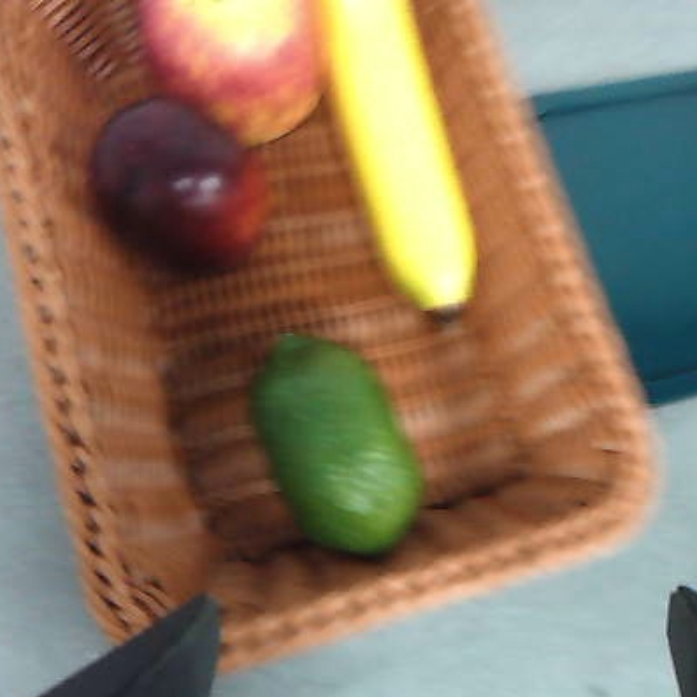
Prompt: I need to line up with the maroon fruit. How far sideways?
Response: Left: 0.093 meters

Prompt: Estimate depth: the avocado.
Response: Roughly 0.266 meters

Prompt: How far is the banana displaced sideways from the gripper fingers?
Response: Left: 0.020 meters

Prompt: Give the straight-line distance between the wicker basket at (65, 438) and the tool tip.
Response: Roughly 0.182 meters

Prompt: Does the avocado sit on the left-hand side of the gripper in this picture?
Response: Yes

Prompt: Give the depth of the banana relative to the camera.
Response: Roughly 0.308 meters

Prompt: How far in the gripper's pointing direction does the maroon fruit lie beyond the fingertips?
Response: Roughly 0.183 meters

Prompt: How much up or down, in end-effector terms, separates the jaws' aim from the banana?
Response: Up: 0.058 meters

